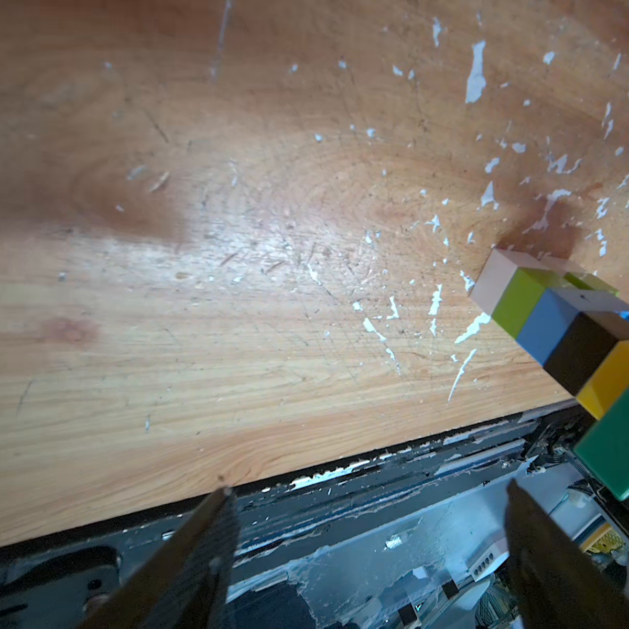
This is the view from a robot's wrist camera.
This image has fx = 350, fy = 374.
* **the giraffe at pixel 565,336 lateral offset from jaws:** Right by 4 in.
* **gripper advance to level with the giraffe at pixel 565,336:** 3 in.
